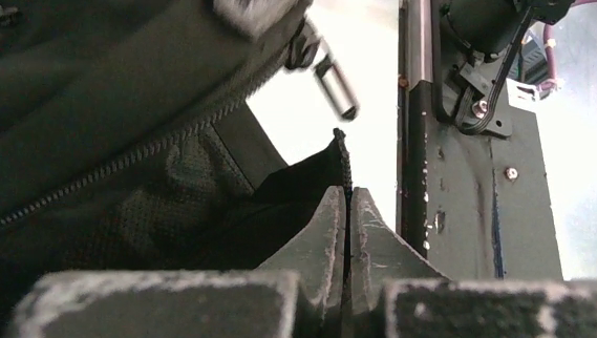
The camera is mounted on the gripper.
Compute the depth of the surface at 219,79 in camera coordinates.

The surface at 219,79 sits about 12.4 centimeters away.

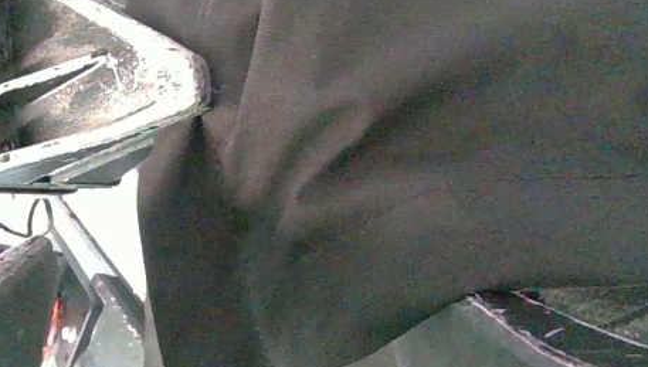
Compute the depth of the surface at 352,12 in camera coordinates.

The surface at 352,12 sits about 13.9 centimeters away.

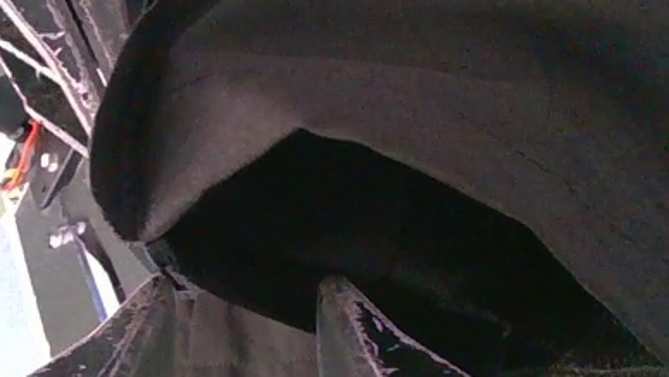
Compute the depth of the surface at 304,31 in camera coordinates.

The surface at 304,31 sits about 13.9 centimeters away.

